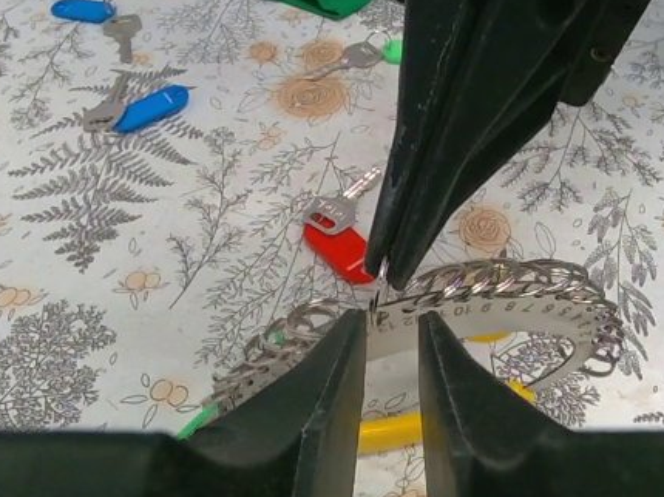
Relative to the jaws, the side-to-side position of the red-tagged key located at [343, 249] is 2.5 centimetres left.
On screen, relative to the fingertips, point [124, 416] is lower.
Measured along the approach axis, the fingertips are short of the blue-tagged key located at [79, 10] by 30.8 centimetres.
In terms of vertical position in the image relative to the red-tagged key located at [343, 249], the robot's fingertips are further down.
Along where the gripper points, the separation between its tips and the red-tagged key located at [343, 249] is 10.3 centimetres.
